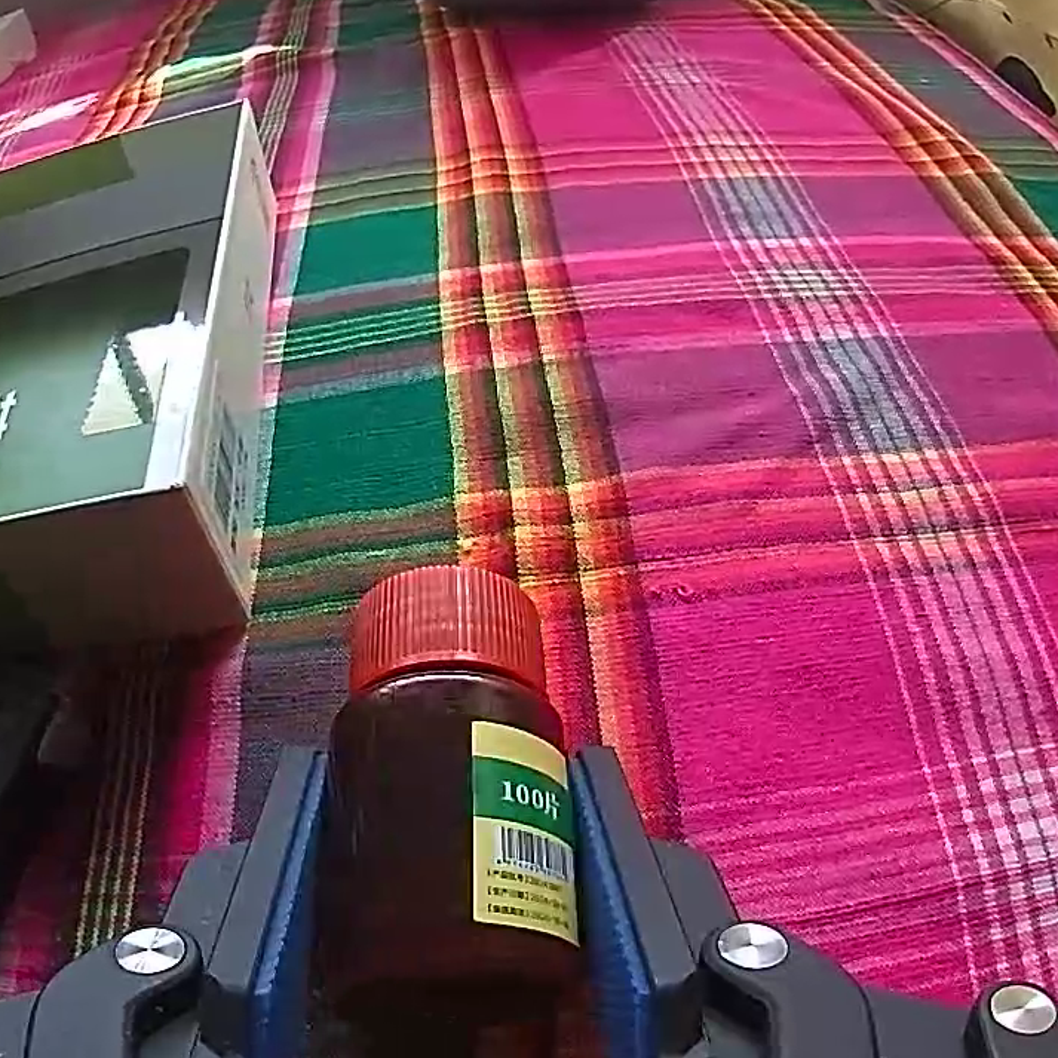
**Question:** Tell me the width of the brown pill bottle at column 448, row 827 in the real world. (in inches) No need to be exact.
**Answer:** 1

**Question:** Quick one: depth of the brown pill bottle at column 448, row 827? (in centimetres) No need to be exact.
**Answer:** 10

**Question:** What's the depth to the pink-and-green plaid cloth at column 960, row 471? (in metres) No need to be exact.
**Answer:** 0.15

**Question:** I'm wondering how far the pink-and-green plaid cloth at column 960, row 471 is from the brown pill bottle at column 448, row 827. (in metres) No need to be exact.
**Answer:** 0.12

